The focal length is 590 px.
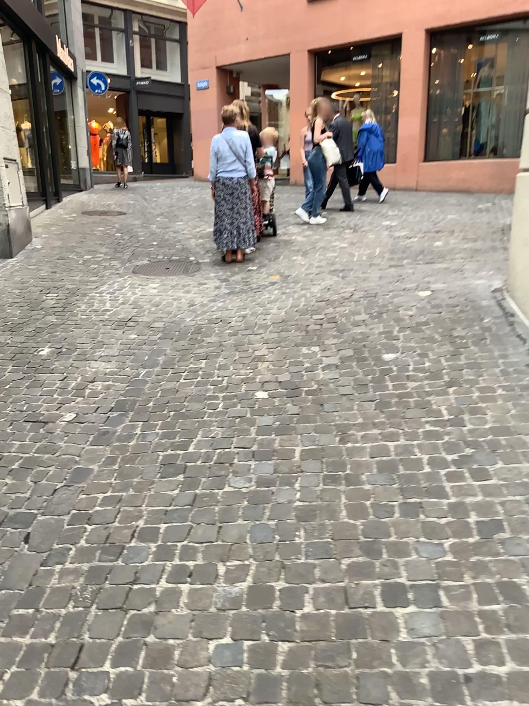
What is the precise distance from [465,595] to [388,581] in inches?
8.9

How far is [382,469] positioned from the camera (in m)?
2.41

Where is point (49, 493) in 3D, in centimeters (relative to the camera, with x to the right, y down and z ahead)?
(-88, 61, 243)

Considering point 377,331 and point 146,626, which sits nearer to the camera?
point 146,626

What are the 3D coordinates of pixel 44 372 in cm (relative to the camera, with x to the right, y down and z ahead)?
(-135, 17, 364)

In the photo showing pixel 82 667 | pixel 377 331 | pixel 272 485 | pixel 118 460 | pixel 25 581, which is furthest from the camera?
pixel 377 331

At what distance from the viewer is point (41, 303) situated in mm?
4969

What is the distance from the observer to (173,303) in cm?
488

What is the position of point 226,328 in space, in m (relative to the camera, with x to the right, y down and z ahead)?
(-0.27, -0.12, 4.25)

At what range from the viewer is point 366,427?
2.73m

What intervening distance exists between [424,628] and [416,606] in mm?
80

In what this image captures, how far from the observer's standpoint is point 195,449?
106 inches

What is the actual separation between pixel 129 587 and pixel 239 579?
0.36 metres

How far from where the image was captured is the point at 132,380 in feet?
11.5

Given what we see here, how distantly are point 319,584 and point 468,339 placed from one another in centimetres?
218

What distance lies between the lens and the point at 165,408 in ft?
10.3

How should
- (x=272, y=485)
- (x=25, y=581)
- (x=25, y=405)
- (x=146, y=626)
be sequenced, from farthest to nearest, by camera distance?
(x=25, y=405)
(x=272, y=485)
(x=25, y=581)
(x=146, y=626)

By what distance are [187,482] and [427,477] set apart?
97 cm

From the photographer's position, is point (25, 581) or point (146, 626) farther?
point (25, 581)

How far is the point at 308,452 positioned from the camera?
2.58 meters

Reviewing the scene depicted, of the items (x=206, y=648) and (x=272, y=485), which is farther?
(x=272, y=485)

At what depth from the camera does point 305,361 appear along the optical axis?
3537 mm

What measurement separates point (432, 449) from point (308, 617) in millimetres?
1035
